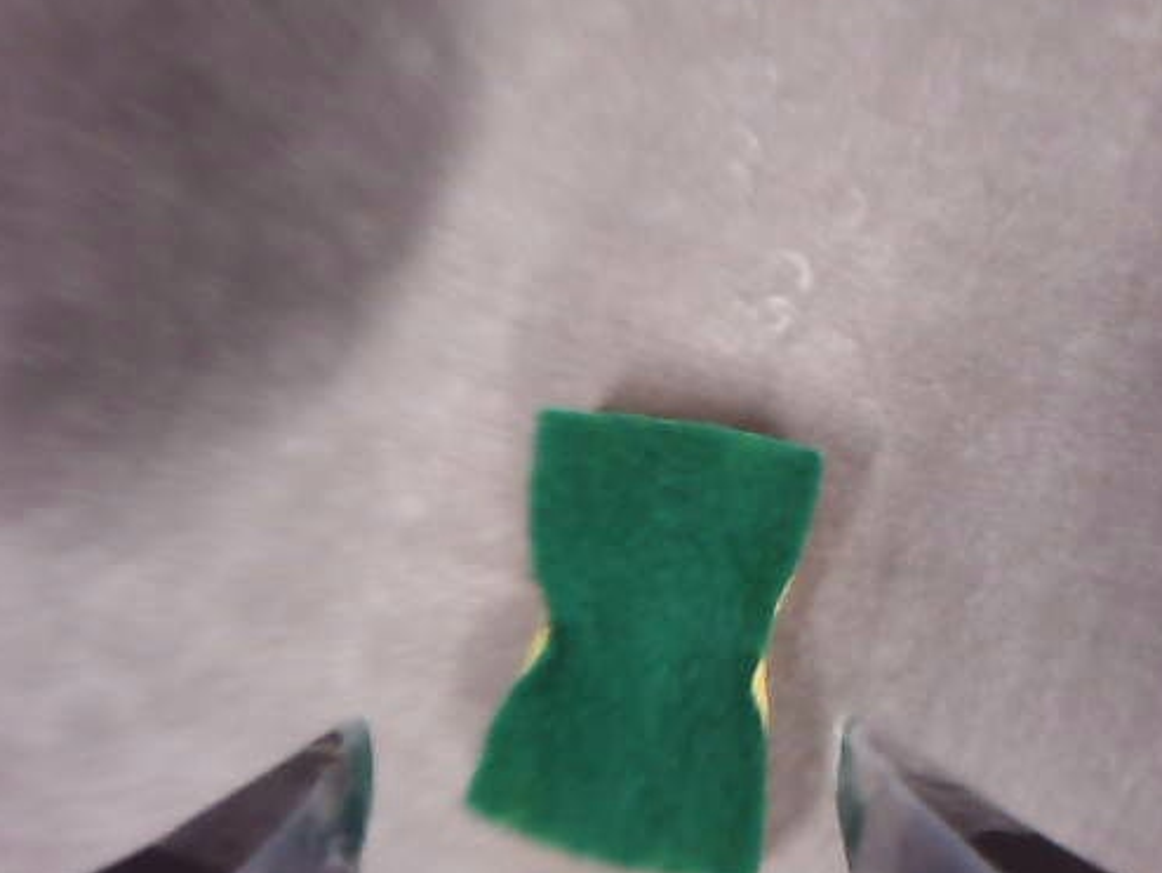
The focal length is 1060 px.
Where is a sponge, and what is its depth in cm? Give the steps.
Position in the image: (652, 641)
Edge pixels: (608, 865), (682, 422)
Apparent size = sqrt((682 - 608)^2 + (865 - 422)^2) = 449 px
True size ≈ 9.9 cm
Depth = focal length * true size / apparent size = 1060 * 9.9 / 449 = 23.4 cm
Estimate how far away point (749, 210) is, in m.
0.28
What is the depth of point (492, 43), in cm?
30.4
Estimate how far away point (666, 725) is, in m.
0.23
